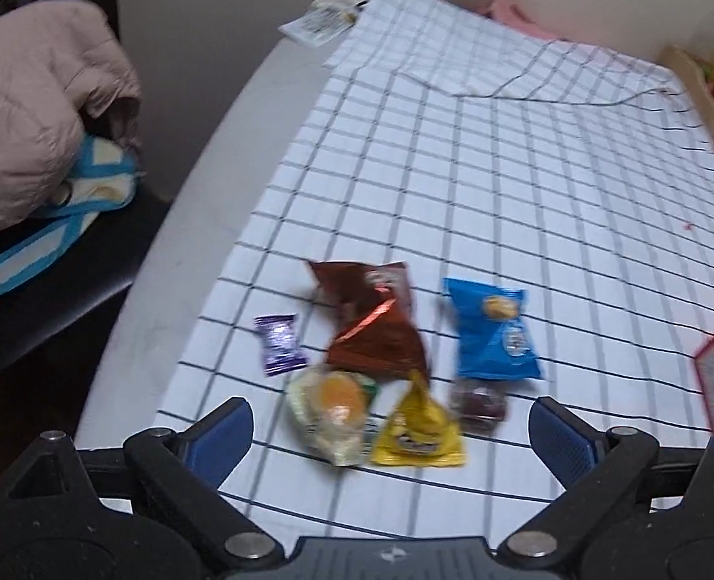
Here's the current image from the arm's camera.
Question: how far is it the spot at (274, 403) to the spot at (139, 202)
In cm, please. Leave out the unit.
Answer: 67.3

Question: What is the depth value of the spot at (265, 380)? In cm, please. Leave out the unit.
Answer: 31.3

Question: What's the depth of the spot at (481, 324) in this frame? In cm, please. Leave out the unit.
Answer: 33.9

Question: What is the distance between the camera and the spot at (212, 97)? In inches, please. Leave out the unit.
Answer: 42.9

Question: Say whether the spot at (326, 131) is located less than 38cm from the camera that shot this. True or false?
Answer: False.

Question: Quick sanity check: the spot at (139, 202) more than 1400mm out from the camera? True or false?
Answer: False.

